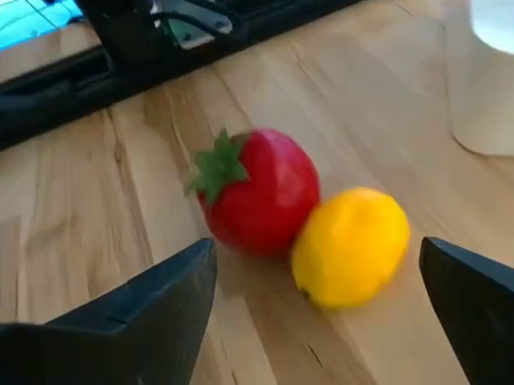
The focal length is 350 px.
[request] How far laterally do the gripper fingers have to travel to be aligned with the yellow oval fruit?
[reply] right by 2 cm
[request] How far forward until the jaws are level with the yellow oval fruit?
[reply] 5 cm
